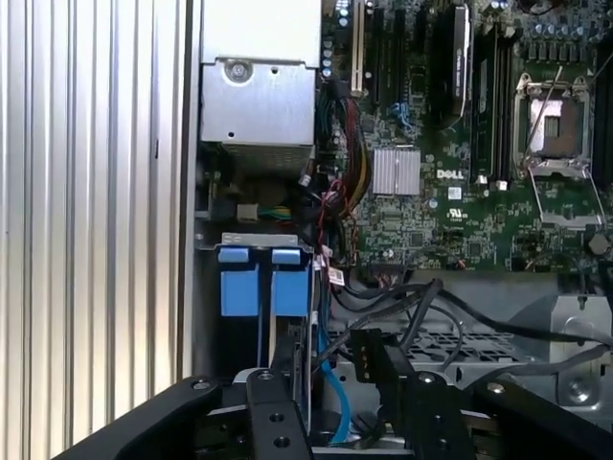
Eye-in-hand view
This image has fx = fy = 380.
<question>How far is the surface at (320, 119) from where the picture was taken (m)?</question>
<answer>0.33 m</answer>
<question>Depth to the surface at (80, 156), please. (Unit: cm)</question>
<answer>36 cm</answer>
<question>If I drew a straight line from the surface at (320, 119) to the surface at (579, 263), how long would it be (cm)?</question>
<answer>29 cm</answer>
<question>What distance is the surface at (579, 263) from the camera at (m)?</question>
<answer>0.37 m</answer>
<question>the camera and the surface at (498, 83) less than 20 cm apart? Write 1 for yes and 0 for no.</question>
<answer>0</answer>
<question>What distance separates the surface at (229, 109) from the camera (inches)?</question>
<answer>8 in</answer>
